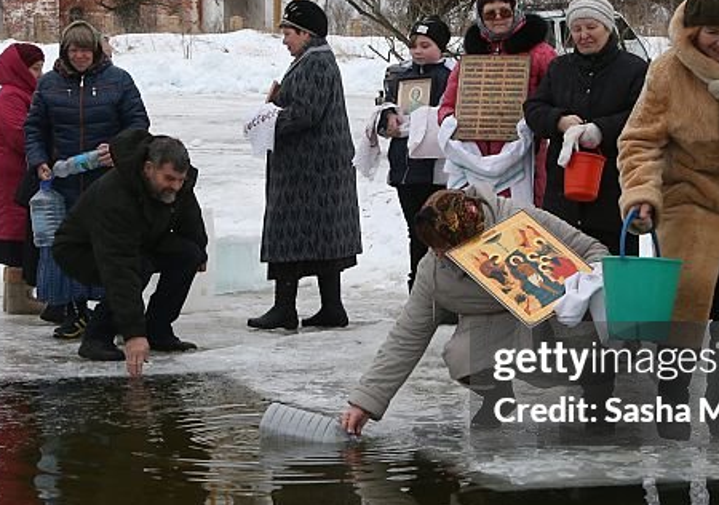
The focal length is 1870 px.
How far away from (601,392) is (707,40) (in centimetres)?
133

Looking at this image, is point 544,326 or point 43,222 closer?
point 544,326

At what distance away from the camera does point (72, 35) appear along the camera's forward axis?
9.47 metres

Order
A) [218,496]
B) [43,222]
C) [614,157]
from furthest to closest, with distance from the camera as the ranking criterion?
[43,222]
[614,157]
[218,496]

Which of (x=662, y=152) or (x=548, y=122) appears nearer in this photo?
(x=662, y=152)

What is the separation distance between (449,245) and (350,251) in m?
3.29

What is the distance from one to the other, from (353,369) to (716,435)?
2078 millimetres

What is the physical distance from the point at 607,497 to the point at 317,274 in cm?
410

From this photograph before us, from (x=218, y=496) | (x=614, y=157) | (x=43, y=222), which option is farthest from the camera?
(x=43, y=222)

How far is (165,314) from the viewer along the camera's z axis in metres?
9.01

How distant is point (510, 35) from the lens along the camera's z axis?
881 centimetres

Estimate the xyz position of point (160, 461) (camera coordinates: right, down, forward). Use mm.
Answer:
(-703, 736, 6608)

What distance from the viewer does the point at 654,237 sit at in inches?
267

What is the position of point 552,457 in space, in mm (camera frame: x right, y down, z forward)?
(666, 710, 6515)

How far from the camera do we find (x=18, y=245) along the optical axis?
1008cm

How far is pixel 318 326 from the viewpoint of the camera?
32.2 feet

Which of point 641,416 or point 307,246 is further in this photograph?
point 307,246

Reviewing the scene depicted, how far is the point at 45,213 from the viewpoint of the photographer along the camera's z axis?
9428 mm

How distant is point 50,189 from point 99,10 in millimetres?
52111

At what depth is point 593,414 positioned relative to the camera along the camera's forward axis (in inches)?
272

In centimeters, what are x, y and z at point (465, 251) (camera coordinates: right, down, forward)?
(37, 0, 648)

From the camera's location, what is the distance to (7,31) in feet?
183

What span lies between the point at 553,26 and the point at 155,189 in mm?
13878
